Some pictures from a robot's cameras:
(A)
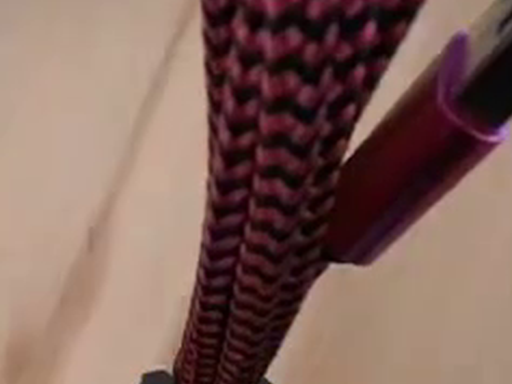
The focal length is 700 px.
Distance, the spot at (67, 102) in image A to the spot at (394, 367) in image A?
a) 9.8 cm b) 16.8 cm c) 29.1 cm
b
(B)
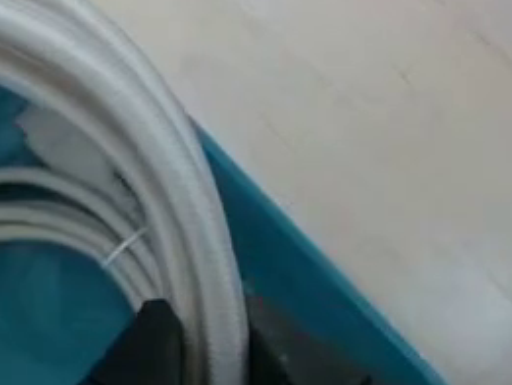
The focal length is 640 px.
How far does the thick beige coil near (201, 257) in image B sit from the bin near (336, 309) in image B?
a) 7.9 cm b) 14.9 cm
a
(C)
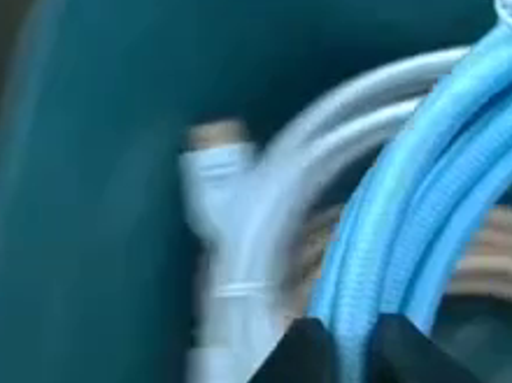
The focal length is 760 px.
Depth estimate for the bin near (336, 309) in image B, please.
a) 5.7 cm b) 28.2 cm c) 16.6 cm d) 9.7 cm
c
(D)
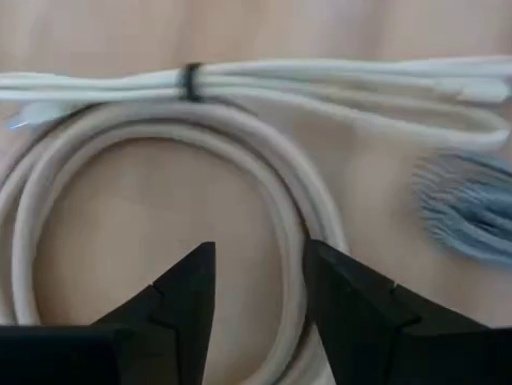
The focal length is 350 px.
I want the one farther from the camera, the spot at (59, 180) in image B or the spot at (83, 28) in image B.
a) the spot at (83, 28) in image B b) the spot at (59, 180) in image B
b
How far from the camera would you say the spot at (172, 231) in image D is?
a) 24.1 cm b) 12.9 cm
b
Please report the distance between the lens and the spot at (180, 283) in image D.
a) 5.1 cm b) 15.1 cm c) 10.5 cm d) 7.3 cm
d
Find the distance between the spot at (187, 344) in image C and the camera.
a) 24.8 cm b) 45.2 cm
a
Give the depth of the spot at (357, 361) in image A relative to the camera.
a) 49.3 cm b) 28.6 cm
b
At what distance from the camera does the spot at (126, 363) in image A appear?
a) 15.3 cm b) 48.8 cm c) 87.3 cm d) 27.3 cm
d
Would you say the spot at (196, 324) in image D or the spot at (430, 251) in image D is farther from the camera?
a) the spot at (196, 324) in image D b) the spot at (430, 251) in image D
b
